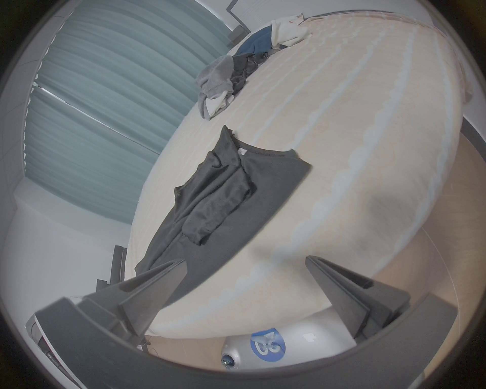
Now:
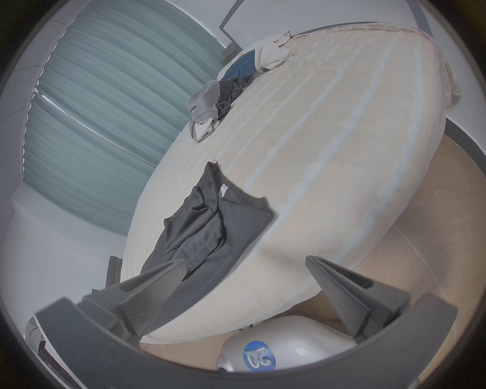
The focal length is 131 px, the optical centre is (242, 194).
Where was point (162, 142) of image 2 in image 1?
[167, 128]
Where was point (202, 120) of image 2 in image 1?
[215, 94]
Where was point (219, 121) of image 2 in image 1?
[234, 95]
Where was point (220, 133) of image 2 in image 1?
[237, 106]
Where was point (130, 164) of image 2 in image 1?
[134, 152]
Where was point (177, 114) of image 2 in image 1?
[182, 99]
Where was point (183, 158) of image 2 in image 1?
[192, 138]
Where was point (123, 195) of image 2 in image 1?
[128, 184]
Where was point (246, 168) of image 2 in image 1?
[281, 135]
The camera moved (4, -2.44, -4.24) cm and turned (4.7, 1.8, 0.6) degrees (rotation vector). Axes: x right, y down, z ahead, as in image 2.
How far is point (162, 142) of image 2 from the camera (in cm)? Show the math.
Same point in image 1: (167, 128)
Lens distortion: too large to triangulate
Depth ≈ 142.3 cm
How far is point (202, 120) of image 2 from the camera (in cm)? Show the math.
Same point in image 1: (215, 94)
Lens distortion: too large to triangulate
Depth ≈ 39.6 cm
